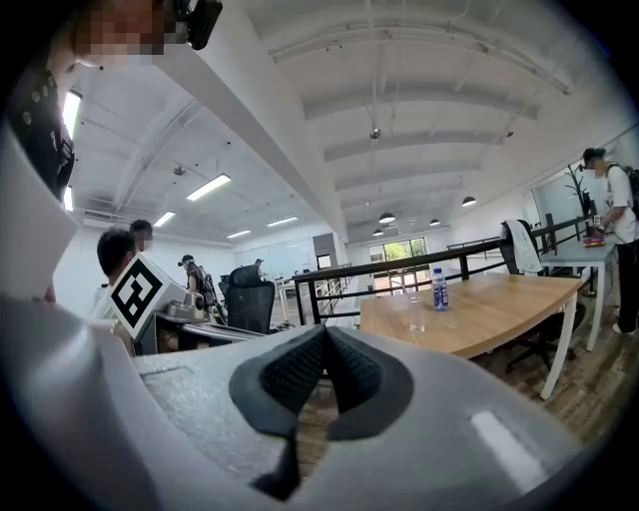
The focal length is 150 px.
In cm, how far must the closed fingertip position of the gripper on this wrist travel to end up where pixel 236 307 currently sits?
132.5

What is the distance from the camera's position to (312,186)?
7.330 ft

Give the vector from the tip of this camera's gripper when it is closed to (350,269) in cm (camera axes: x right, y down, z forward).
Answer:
(25.9, 9.7, 122.2)

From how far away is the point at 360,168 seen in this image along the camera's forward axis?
160.73 inches

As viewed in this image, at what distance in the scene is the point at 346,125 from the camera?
262.0cm

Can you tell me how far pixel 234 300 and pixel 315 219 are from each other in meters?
5.442

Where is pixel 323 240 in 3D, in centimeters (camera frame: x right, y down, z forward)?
(5.6, -53.1, 607.7)

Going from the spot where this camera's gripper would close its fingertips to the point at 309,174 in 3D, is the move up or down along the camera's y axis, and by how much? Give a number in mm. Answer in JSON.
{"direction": "up", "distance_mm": 1259}

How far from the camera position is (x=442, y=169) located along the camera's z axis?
400.0 centimetres

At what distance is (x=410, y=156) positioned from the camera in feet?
11.701

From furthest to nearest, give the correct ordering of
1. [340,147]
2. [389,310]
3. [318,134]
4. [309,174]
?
[340,147]
[318,134]
[309,174]
[389,310]

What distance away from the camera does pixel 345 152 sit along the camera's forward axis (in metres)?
3.411

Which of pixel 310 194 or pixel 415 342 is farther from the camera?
pixel 310 194

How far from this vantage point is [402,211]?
264.38 inches

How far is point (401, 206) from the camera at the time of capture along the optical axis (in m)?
6.341

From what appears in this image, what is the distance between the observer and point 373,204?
608.1 centimetres

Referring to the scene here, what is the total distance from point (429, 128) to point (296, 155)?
3.596 metres

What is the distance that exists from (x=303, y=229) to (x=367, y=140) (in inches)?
161.71

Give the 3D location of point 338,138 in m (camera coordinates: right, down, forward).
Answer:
(0.374, -2.641, 2.979)

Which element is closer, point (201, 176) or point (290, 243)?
point (201, 176)

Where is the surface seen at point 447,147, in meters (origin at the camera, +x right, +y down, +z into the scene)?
(3.543, -3.006, 3.017)

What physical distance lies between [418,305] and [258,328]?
3.501 feet

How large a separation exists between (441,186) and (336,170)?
14.639 ft

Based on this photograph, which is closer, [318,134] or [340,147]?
[318,134]

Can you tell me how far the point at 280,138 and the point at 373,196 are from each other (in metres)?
5.039

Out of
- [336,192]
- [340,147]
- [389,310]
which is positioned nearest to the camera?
[389,310]

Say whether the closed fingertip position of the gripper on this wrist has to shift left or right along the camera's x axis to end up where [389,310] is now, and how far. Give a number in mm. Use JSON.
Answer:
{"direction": "right", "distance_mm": 404}
